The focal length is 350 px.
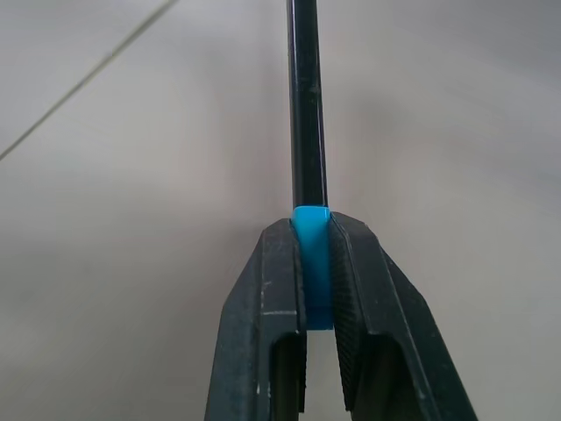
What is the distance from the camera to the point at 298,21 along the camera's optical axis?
0.10 m

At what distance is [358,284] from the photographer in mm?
65

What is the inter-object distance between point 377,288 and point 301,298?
1.4 cm

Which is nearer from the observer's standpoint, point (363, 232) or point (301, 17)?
point (363, 232)

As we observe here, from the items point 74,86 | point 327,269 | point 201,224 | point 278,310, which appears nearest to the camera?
point 278,310

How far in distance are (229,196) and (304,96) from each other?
0.141ft

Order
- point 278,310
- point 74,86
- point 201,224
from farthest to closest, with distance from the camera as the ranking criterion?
point 74,86 → point 201,224 → point 278,310

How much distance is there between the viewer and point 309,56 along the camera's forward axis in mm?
100

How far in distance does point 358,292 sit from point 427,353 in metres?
0.01

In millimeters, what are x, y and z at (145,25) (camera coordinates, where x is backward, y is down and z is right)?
(-148, -82, -59)

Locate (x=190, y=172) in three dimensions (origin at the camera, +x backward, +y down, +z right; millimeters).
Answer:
(-122, -15, -32)

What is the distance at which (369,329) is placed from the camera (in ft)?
0.19

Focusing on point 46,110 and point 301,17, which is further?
point 46,110

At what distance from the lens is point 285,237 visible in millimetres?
77

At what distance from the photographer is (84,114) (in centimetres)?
13.1

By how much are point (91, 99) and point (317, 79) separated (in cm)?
9.3

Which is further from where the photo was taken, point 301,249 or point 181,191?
point 181,191

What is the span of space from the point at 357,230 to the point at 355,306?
20mm

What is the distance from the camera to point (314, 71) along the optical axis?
98 millimetres

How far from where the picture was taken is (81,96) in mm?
134

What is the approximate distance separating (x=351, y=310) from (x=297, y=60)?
7.2 cm

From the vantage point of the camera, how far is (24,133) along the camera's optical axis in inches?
4.97

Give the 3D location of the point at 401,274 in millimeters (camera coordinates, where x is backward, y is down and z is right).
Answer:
(-68, 12, 24)
